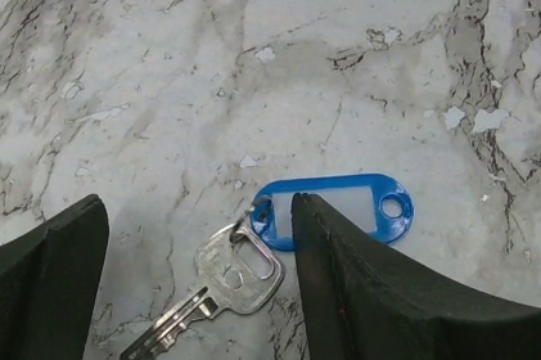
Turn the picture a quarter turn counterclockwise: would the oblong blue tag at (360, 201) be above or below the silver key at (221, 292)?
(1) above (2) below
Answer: (1) above
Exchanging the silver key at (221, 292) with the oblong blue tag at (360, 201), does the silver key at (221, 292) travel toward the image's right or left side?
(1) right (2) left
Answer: (1) right
